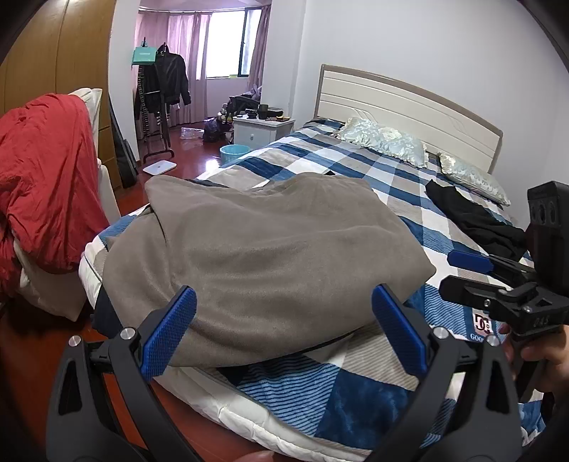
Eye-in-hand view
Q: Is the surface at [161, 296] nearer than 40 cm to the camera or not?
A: Yes.
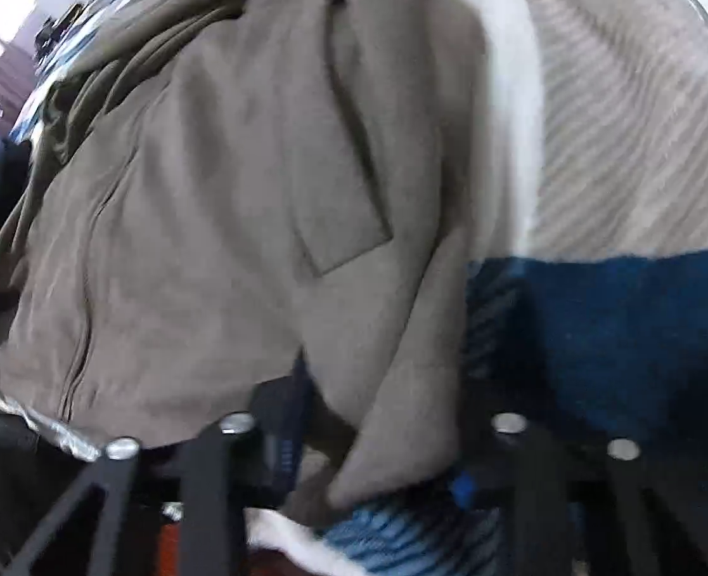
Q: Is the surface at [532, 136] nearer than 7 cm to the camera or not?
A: No.
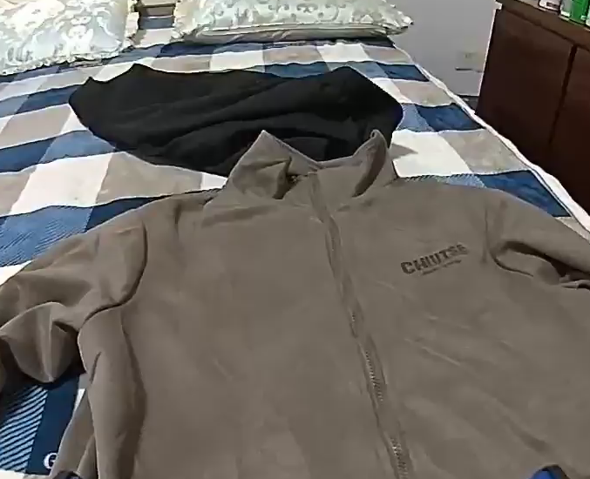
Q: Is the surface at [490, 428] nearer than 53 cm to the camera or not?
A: Yes.
